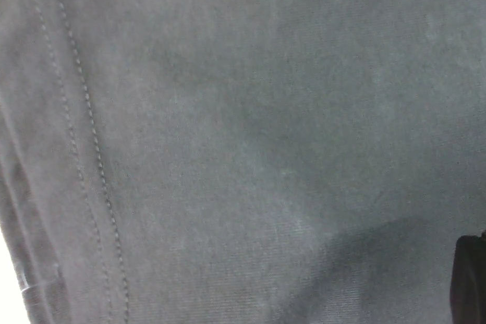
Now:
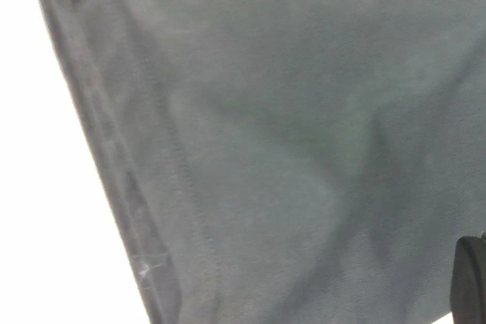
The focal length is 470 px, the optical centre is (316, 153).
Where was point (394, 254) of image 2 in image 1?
out of view
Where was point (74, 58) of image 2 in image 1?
out of view
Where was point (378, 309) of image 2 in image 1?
hidden
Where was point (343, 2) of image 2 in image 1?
out of view
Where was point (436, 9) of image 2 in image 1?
out of view
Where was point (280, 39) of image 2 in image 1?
out of view
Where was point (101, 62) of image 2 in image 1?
out of view
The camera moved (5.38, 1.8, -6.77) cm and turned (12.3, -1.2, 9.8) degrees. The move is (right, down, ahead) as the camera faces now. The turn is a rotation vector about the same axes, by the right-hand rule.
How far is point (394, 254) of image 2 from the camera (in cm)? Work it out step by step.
Same point in image 1: out of view, so can't triangulate
Depth ≈ 26.2 cm
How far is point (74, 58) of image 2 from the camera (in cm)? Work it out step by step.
Same point in image 1: out of view, so can't triangulate
Depth ≈ 21.8 cm
